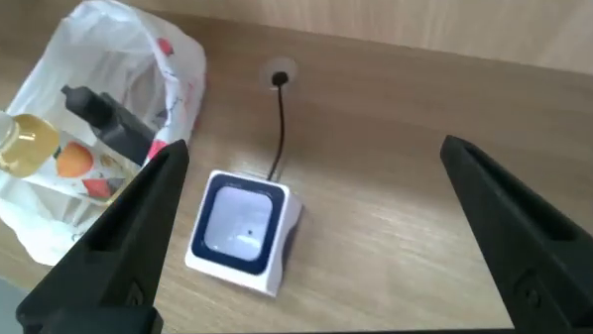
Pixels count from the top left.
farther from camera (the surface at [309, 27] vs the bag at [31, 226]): The surface at [309, 27].
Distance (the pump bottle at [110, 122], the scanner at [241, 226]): 20.2 centimetres.
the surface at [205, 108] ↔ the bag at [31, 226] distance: 26.0 centimetres.
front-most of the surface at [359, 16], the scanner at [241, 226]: The scanner at [241, 226].
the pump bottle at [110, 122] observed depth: 37.3 centimetres.
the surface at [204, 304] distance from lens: 35.8 centimetres.
